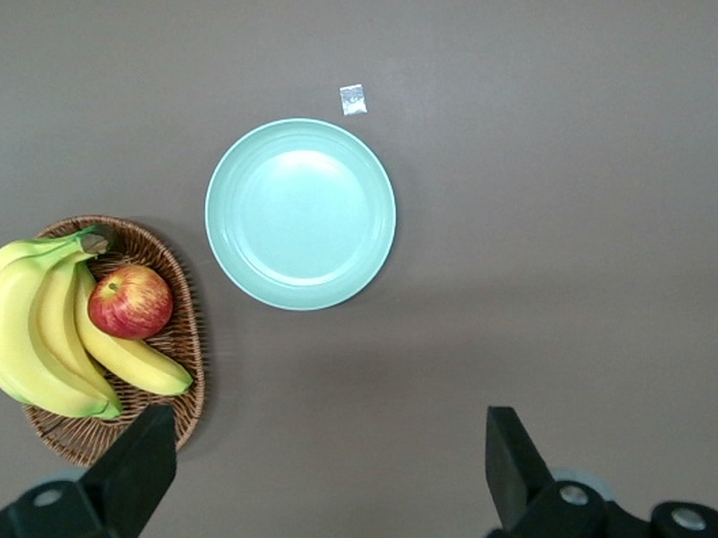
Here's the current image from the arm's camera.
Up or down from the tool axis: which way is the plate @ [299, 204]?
The gripper should go up.
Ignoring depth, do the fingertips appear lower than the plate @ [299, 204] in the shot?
Yes.
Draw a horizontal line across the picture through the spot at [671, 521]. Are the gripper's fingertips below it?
No.
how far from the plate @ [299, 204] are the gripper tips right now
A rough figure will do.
41 cm from the fingertips.
